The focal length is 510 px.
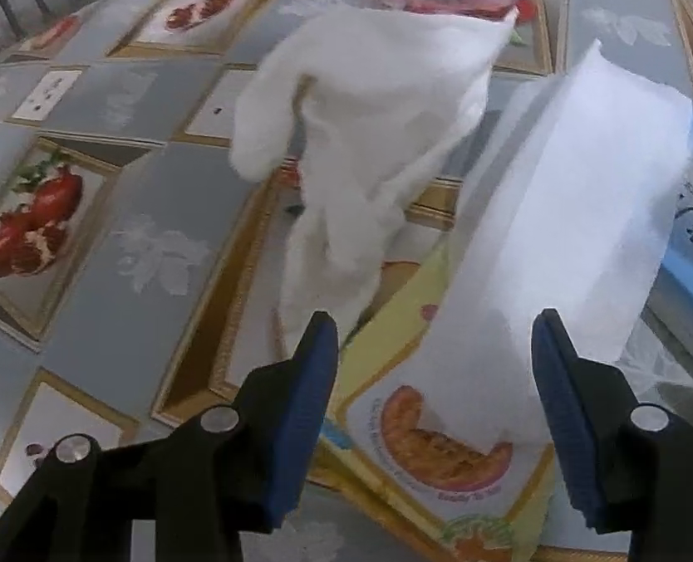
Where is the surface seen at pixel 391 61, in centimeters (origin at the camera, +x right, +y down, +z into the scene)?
(1.6, -8.7, 18.9)

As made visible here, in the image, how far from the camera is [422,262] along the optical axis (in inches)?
7.82

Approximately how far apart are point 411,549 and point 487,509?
31 mm

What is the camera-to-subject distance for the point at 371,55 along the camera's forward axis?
0.187m

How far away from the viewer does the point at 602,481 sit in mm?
68

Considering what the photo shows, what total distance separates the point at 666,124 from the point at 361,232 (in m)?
0.119

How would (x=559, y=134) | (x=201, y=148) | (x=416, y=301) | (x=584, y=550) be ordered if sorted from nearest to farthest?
(x=584, y=550) < (x=559, y=134) < (x=416, y=301) < (x=201, y=148)

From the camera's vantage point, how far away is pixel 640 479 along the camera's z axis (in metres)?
0.066

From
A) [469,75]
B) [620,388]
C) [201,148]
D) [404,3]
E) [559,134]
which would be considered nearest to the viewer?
[620,388]

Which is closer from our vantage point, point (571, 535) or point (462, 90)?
point (571, 535)

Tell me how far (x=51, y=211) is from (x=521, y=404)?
0.881ft

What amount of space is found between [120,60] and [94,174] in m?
0.126

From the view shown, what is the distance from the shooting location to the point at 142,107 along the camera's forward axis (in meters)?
0.298

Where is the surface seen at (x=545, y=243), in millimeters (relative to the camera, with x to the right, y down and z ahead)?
(61, -11, 150)

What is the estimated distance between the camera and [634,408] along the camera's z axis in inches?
3.08

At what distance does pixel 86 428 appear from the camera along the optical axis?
0.627 ft

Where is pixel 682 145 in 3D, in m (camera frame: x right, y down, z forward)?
(0.121, -0.046, 0.151)

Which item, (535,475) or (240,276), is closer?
(535,475)

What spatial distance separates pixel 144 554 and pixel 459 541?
4.47 inches

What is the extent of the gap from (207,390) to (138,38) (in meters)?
0.302

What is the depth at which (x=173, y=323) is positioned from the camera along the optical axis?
210 millimetres

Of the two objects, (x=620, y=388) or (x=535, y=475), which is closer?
(x=620, y=388)

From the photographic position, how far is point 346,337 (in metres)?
0.184
